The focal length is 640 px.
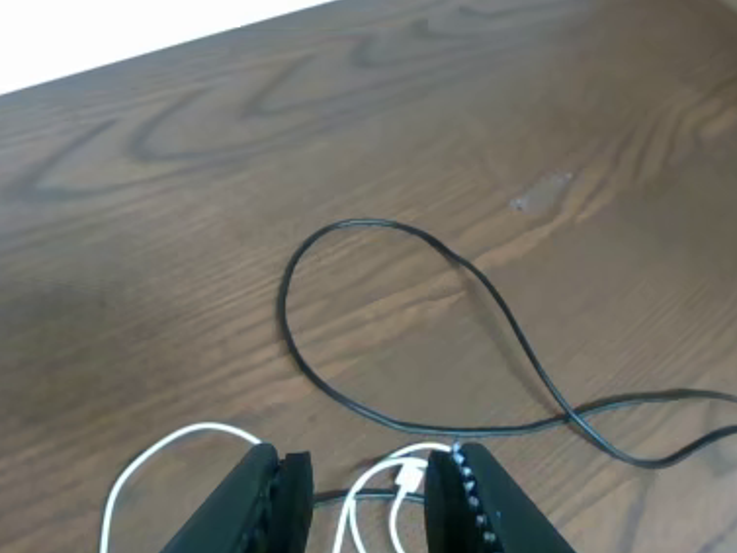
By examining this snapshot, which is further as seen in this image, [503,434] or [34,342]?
[503,434]

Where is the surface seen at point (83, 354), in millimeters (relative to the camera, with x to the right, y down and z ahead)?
(-187, 51, 417)

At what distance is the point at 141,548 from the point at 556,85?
57.9cm

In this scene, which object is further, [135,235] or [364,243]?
[364,243]

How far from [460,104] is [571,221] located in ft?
0.530

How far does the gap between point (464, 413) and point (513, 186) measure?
0.752ft

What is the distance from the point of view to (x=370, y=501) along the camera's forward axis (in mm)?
406

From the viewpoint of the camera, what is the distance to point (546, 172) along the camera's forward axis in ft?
1.961

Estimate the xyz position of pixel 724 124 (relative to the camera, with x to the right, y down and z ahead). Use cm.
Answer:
(39.8, -17.1, 70.0)

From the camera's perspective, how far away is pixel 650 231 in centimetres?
58.4

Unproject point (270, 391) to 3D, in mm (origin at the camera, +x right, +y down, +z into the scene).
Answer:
(-65, 77, 430)

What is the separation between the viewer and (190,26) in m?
0.586

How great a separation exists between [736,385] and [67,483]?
1.617 feet

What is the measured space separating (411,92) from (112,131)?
0.916ft

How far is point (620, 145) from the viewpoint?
641mm

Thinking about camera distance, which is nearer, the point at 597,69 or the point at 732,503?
the point at 732,503

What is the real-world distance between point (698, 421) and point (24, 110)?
1.933 feet

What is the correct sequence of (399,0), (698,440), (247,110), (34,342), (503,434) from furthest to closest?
(399,0) > (247,110) > (698,440) > (503,434) > (34,342)

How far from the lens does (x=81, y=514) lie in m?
0.368

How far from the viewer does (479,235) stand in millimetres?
540

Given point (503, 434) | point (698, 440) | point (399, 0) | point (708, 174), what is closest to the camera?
point (503, 434)

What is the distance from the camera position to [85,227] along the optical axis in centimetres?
46.6

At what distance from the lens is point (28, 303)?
0.428 metres
